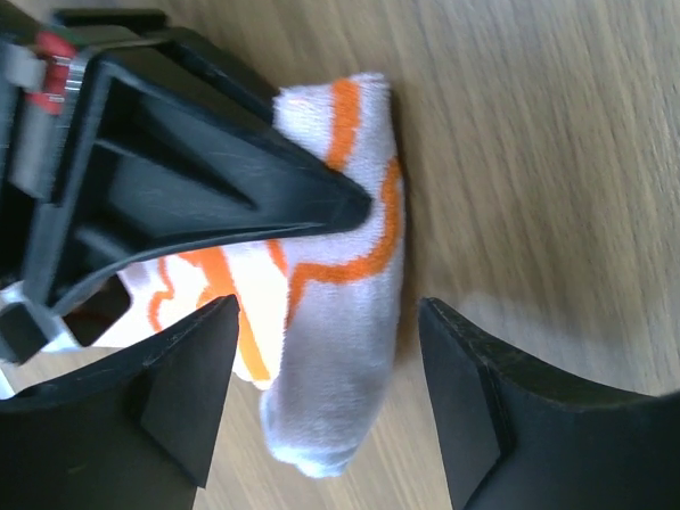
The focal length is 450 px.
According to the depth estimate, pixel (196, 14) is 173 mm from the camera.
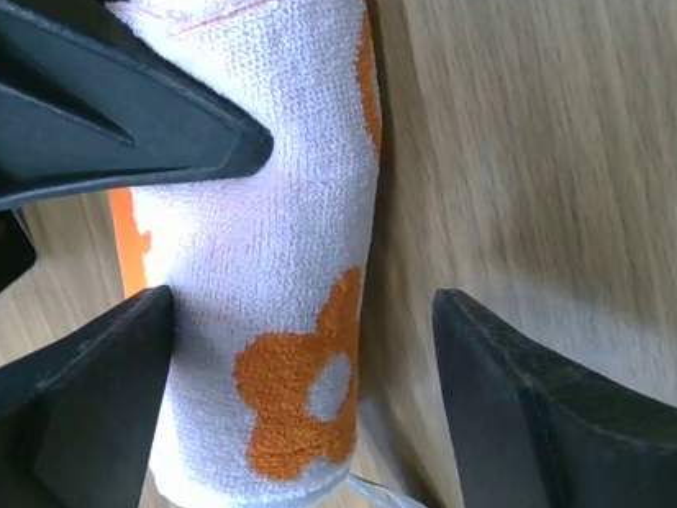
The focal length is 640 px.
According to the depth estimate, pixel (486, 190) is 156 mm from the camera.
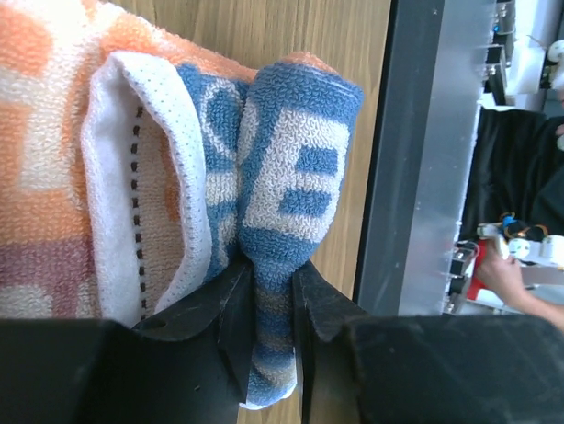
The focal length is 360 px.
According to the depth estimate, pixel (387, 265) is 346 mm from the camera.
